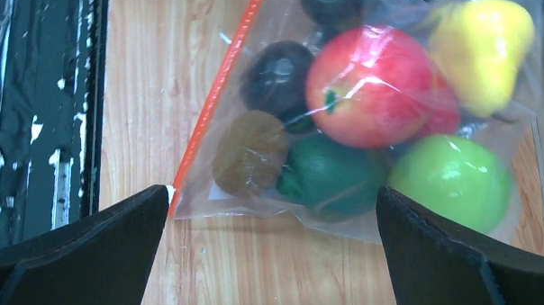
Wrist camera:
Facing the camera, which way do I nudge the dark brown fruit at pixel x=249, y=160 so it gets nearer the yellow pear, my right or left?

left

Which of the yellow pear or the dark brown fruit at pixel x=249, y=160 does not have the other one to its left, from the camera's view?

the dark brown fruit

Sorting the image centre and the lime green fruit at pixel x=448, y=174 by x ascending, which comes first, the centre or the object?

the centre

